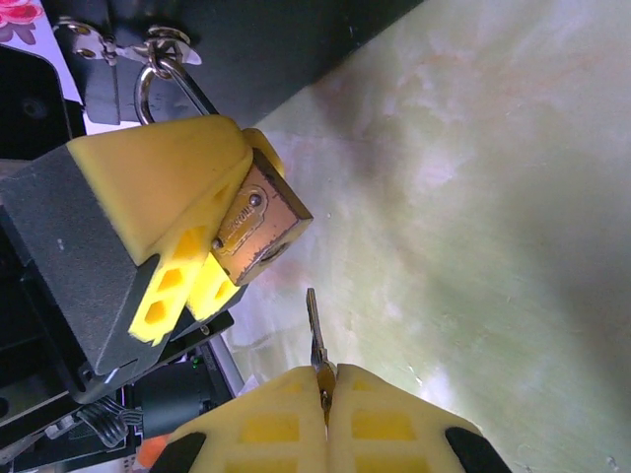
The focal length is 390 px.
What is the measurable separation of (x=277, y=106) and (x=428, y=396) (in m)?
0.148

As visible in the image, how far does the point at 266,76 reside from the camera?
0.489 feet

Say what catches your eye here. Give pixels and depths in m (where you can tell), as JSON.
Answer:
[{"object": "padlock", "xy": [258, 222], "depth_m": 0.100}, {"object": "thin dark key", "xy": [315, 336]}]

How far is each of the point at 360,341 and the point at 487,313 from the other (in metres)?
0.058

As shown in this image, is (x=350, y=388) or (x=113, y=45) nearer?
(x=350, y=388)

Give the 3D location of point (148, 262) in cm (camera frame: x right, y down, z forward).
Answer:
(-3.8, 0.6, 8.7)

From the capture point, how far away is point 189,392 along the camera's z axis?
340 mm

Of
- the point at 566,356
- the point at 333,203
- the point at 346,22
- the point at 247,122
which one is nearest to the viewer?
the point at 566,356

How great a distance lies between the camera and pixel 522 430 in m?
0.080

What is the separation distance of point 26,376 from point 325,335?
100 mm

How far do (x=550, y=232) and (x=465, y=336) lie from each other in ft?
0.108

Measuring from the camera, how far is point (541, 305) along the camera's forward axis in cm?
7.5

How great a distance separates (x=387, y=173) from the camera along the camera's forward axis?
11.6 cm

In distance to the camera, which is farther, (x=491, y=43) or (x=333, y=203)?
(x=333, y=203)

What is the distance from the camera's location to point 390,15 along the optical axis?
0.107m

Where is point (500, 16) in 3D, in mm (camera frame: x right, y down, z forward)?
(38, -46, 79)

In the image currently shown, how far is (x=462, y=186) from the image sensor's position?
0.298 ft

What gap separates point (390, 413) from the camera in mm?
71
